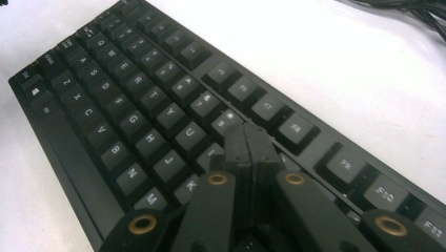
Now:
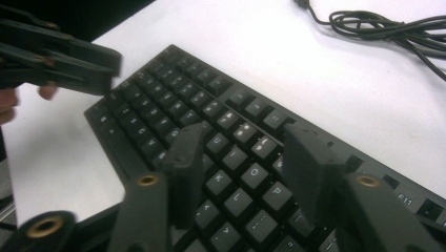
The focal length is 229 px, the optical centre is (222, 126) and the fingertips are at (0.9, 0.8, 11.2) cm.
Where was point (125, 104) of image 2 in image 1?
[67, 72]
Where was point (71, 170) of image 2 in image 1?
out of view
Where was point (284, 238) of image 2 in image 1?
out of view
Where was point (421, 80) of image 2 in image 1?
[440, 64]
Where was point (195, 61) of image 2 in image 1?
[162, 18]
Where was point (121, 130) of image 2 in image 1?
[60, 109]
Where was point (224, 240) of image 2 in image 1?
out of view
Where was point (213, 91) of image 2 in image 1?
[185, 63]
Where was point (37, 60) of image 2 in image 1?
out of view
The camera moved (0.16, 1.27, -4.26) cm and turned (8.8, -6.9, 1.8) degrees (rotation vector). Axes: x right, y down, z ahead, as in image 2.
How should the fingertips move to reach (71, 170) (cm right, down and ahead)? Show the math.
Same point in image 1: out of view, so can't triangulate
Depth ≈ 22.2 cm
Right of the camera ≈ -14.8 cm
Down from the camera ≈ 4.3 cm
Offset = (right, down, depth) - fingertips = (-14.8, 4.3, 22.2) - (0.9, 0.8, 11.2) = (-15.7, 3.5, 11.0) cm
Between the fingers? no
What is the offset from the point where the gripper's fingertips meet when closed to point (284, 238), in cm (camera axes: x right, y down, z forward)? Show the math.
Same point in image 1: out of view, so can't triangulate
Depth ≈ 11.9 cm
Right of the camera = (x - centre x) * depth / focal length = (284 - 222) * 11.9 / 229 = 3.2 cm
Down from the camera = (y - centre y) * depth / focal length = (238 - 126) * 11.9 / 229 = 5.8 cm
Offset = (right, down, depth) - fingertips = (3.2, 5.8, 11.9) - (0.9, 0.8, 11.2) = (2.3, 5.0, 0.7) cm
Between the fingers? no
